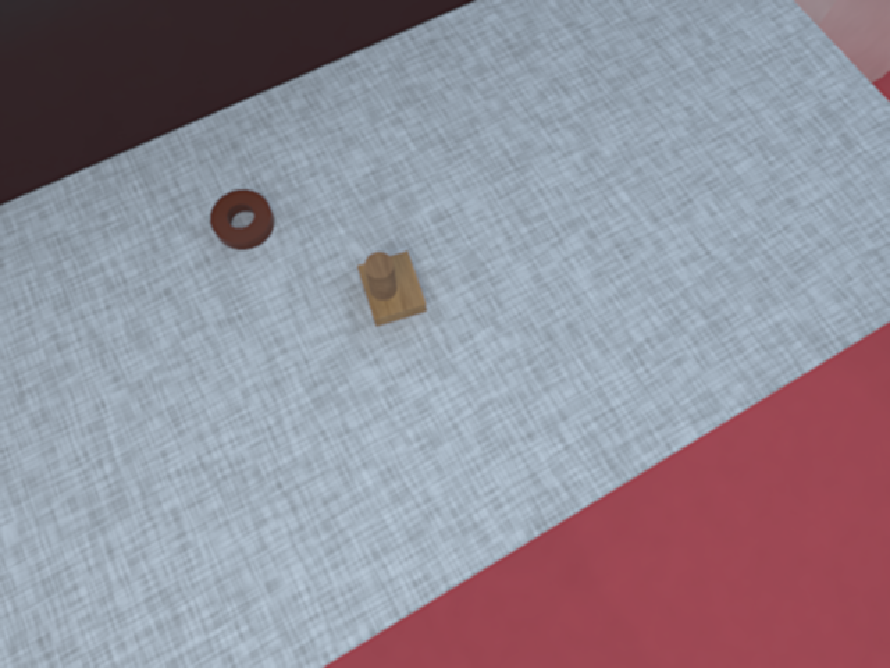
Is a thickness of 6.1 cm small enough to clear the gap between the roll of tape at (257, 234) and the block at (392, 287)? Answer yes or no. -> yes
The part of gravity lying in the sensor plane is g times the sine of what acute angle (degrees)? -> 19 deg
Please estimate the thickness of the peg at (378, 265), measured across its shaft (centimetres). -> 3.0 cm
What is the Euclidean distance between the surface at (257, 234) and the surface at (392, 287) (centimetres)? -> 18.1 cm
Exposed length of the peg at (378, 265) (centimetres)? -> 6.1 cm
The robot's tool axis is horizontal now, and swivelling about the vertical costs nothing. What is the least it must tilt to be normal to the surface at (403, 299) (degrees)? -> 89 deg
